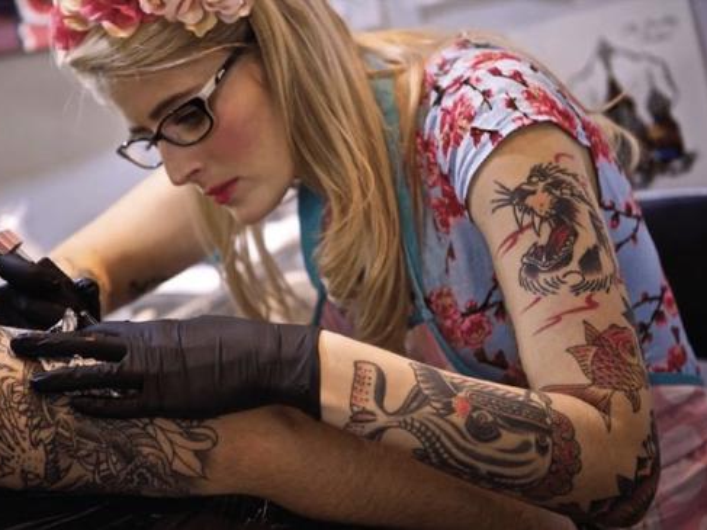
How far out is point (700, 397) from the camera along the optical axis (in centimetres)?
126

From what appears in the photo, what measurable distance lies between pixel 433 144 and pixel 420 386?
35 centimetres

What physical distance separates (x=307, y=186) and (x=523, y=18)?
0.96 metres

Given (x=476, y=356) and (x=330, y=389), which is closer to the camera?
(x=330, y=389)

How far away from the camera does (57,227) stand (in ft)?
8.18

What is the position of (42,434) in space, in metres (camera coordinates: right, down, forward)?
(-0.29, 0.16, 0.89)

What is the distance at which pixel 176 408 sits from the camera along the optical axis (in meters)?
0.88

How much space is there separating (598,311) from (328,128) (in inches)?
16.3

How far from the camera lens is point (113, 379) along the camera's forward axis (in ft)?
2.82

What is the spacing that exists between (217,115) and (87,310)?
288 mm

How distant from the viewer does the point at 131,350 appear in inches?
34.3

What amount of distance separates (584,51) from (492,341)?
3.56 ft

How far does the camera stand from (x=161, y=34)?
1120 mm

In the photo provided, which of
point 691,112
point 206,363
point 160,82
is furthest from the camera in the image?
point 691,112

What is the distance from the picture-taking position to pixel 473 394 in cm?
95

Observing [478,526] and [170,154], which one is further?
[170,154]

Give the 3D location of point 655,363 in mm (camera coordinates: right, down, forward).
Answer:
(384, 126, 1234)

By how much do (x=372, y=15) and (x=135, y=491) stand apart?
1.57 meters

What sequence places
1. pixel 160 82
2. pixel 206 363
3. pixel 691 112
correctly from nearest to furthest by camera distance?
1. pixel 206 363
2. pixel 160 82
3. pixel 691 112

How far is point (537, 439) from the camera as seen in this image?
0.94 meters

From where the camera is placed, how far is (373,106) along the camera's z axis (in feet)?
4.00

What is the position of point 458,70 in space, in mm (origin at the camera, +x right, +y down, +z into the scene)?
(127, -236, 1166)
